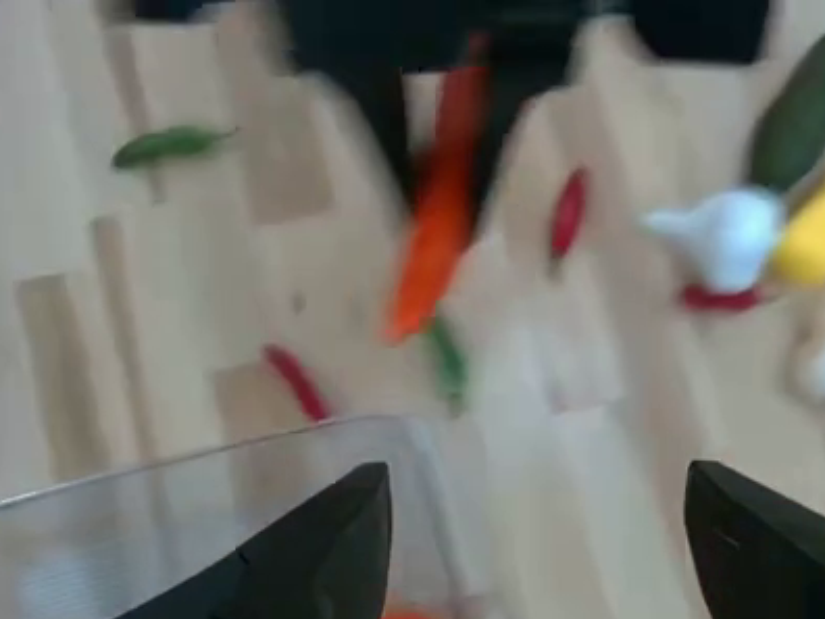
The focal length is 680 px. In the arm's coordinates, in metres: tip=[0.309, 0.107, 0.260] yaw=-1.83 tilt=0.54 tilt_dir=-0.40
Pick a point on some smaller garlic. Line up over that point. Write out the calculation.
Smaller garlic: at (726, 232)
Spot straight below the gripper: (459, 498)
Error right in the image ≈ 0.136 m
Error up in the image ≈ 0.136 m
Image right, in the arm's axes = (cos(yaw), sin(yaw)) = (cos(-1.83), sin(-1.83)) = (-0.256, -0.967)
Image up, in the arm's axes = (-sin(yaw), cos(yaw)) = (0.967, -0.256)
Move = error right × image right + error up × image up = 0.136 × (-0.256, -0.967) + 0.136 × (0.967, -0.256) = (0.097, -0.166) m
Goal = tip + move = (0.309, 0.107) + (0.097, -0.166) = (0.406, -0.059) m
Distance to move = √(0.097² + (-0.166)²) = 0.192 m
Already lined up (within 0.02 m)? 0.192 ≥ 0.02, so no
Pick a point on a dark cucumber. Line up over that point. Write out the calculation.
Dark cucumber: at (813, 103)
Spot straight below the gripper: (459, 498)
Error right in the image ≈ 0.203 m
Error up in the image ≈ 0.226 m
Image right, in the arm's axes = (cos(yaw), sin(yaw)) = (cos(-1.83), sin(-1.83)) = (-0.256, -0.967)
Image up, in the arm's axes = (-sin(yaw), cos(yaw)) = (0.967, -0.256)
Move = error right × image right + error up × image up = 0.203 × (-0.256, -0.967) + 0.226 × (0.967, -0.256) = (0.167, -0.254) m
Goal = tip + move = (0.309, 0.107) + (0.167, -0.254) = (0.476, -0.147) m
Distance to move = √(0.167² + (-0.254)²) = 0.304 m
Already lined up (within 0.02 m)? 0.304 ≥ 0.02, so no
